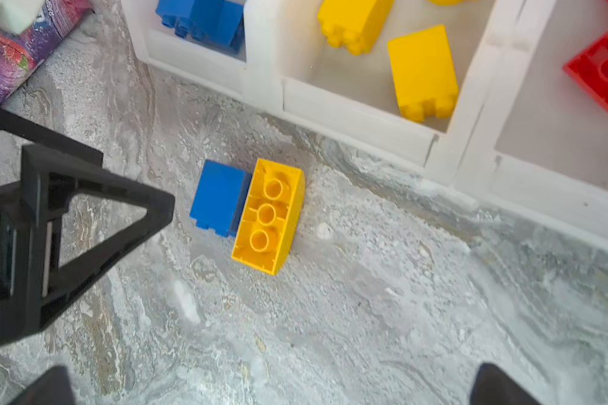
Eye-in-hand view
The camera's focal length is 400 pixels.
Find any containers and give the pixel. Write None for anything that's not in the picture.
Answer:
(447, 155)
